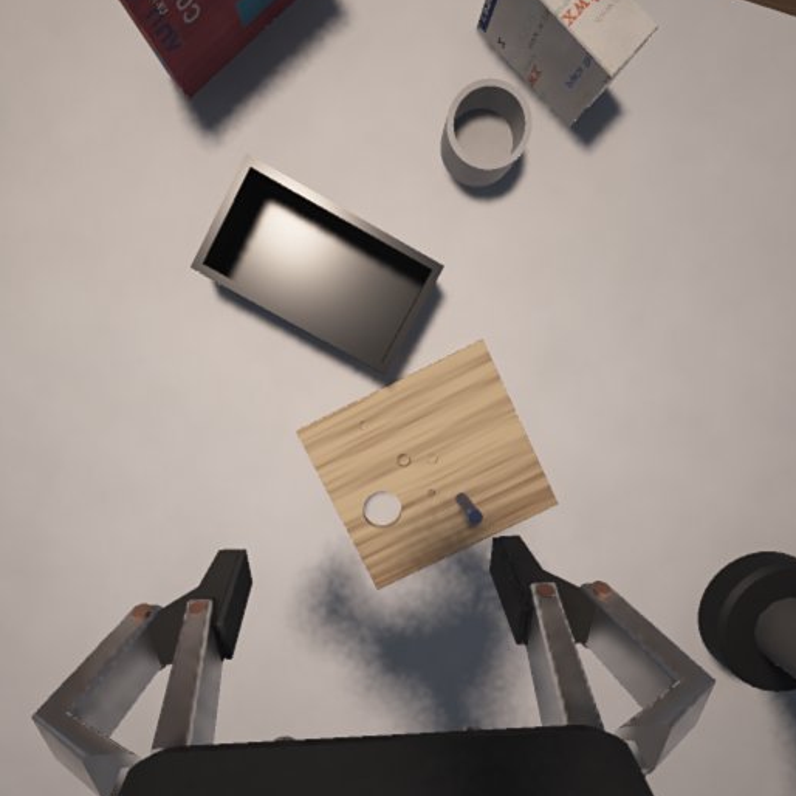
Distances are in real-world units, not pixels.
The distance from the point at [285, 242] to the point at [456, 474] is 0.18 m.
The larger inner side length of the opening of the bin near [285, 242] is 0.11 m.
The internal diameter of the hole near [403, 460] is 0.01 m.
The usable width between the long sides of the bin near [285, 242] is 0.06 m.
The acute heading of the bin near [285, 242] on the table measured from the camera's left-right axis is 29°.
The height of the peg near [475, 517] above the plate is 0.04 m.
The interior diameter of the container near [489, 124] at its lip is 0.04 m.
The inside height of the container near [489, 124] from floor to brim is 0.02 m.
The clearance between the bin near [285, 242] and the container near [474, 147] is 0.06 m.
